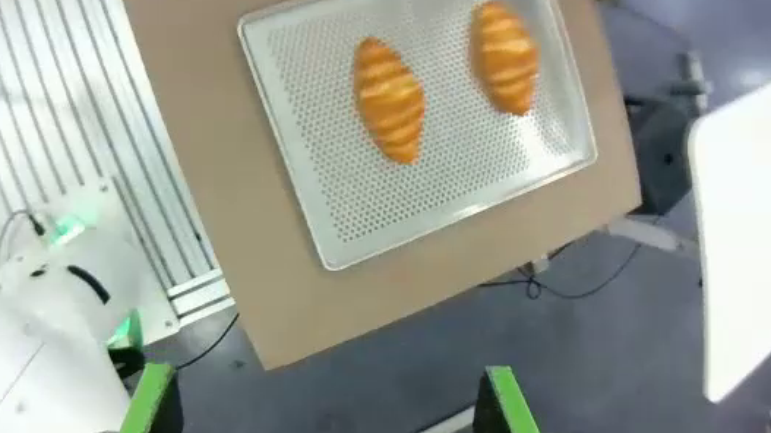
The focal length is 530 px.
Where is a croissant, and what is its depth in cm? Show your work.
Pixel: (391, 101)
Endpoints: (389, 49), (389, 157)
Apparent span = 157 - 49 = 108 px
Real span ≈ 12.3 cm
Distance = focal length × real span / apparent span = 530 × 12.3 / 108 = 60.4 cm
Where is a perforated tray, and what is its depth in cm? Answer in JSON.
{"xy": [367, 204], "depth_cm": 61.9}
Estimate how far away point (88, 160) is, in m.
0.673
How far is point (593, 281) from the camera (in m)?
1.778
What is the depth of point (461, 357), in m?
1.715
